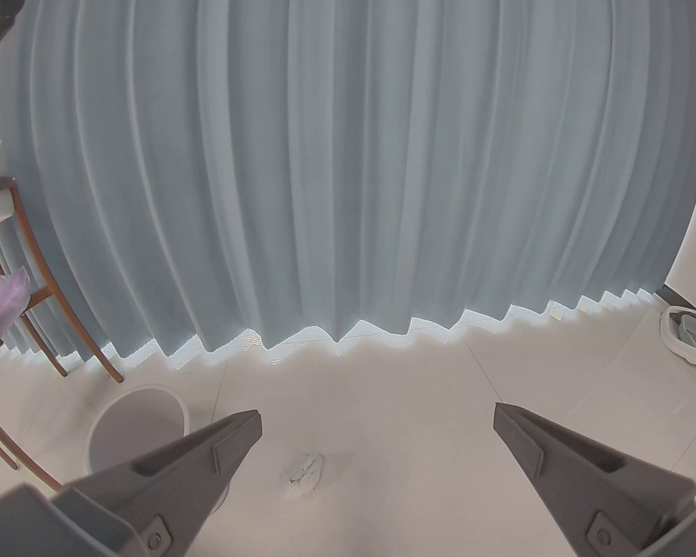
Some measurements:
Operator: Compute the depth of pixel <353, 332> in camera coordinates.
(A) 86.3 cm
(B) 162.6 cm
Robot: A
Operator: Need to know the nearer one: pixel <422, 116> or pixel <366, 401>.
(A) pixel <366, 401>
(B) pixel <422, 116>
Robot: B
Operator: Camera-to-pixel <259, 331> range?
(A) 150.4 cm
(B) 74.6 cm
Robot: B
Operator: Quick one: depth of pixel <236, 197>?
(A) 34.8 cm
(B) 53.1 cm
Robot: B
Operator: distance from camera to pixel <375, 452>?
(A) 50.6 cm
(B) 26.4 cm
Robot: A
